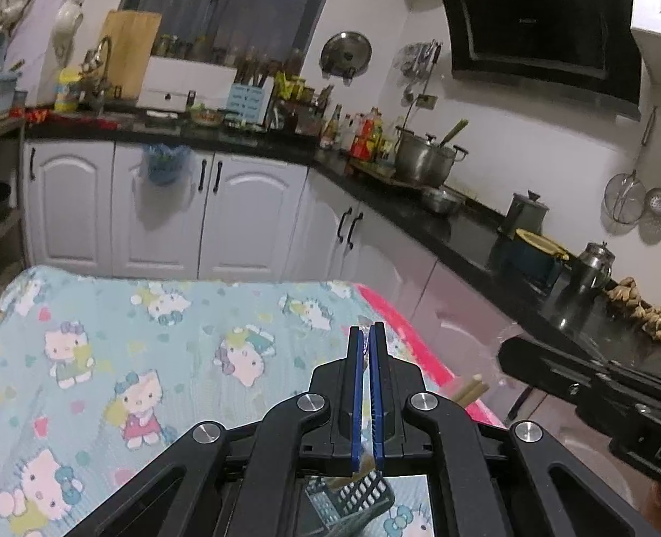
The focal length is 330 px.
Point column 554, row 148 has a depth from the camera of 94.0 cm.
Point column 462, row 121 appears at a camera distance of 92.0 cm.
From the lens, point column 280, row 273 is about 159.5 cm away.
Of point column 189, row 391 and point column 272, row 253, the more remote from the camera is point column 272, row 253.
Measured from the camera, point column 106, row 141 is 96.8 cm away.
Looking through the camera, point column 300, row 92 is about 160.8 cm away.
